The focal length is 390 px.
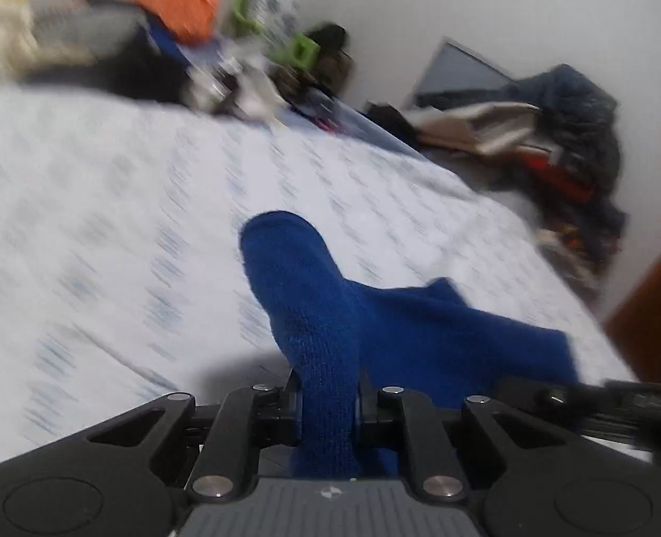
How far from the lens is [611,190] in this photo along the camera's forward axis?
4.994ft

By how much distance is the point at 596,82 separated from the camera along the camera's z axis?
1563 millimetres

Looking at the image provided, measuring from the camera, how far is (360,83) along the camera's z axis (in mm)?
2579

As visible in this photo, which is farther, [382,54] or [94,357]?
[382,54]

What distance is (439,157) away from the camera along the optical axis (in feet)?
5.567

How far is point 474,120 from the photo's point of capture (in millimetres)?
1493

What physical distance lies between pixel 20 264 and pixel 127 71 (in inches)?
18.10

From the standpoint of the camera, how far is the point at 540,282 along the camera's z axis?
59.4cm

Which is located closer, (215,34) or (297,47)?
(215,34)

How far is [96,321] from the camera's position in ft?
0.681

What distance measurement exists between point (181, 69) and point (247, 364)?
0.588m

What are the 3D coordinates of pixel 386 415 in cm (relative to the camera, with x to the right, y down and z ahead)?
(1.5, 3.9, 9.8)

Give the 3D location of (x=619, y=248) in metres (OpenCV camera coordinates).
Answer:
(1.495, -0.118, 1.620)

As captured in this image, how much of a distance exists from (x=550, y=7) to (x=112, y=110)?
90.93 inches

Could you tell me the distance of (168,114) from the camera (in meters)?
0.490

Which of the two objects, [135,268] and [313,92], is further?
[313,92]

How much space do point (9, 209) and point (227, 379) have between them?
227 mm

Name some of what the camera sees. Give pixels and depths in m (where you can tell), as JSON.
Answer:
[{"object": "bed", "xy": [71, 221], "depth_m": 0.258}, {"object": "blue cloth", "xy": [417, 327]}]
